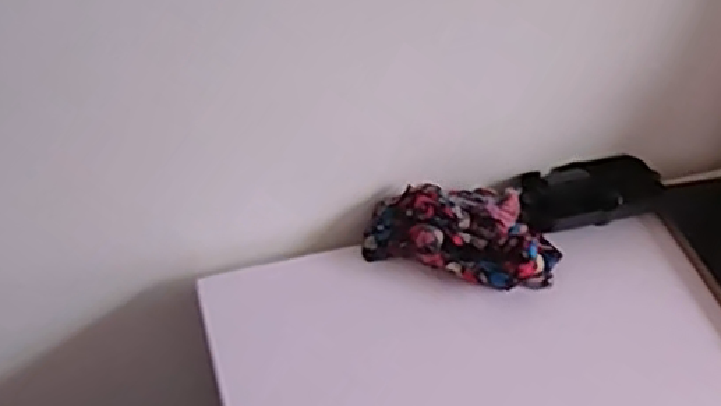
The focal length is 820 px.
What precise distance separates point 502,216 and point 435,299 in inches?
2.89

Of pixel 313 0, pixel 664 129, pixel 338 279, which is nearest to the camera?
pixel 313 0

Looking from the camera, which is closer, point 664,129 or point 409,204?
point 409,204

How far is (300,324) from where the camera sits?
21.87 inches

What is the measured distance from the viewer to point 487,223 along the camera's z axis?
55.2cm

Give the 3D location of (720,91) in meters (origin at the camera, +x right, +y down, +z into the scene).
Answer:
(0.277, -0.086, 0.611)

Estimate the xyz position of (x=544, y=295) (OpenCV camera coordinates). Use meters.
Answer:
(0.127, 0.063, 0.556)

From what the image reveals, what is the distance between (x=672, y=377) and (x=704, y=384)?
0.020m

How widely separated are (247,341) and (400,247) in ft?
0.393

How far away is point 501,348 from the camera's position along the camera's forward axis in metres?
0.551

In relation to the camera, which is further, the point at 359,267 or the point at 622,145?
the point at 622,145

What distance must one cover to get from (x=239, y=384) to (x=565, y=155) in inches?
11.76

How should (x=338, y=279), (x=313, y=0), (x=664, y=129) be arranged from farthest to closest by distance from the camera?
1. (x=664, y=129)
2. (x=338, y=279)
3. (x=313, y=0)

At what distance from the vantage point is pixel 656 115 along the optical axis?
617 mm

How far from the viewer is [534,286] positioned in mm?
557

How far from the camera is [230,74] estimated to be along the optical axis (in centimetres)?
52.1

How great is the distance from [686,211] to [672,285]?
10.6 cm

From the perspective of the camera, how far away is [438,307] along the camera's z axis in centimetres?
56.2

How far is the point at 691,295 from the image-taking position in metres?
0.547

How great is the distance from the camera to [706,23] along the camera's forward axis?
0.571m

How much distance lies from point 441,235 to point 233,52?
17.9 cm

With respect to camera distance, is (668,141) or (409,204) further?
(668,141)

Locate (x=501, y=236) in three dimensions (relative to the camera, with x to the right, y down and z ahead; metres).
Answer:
(0.096, 0.023, 0.553)
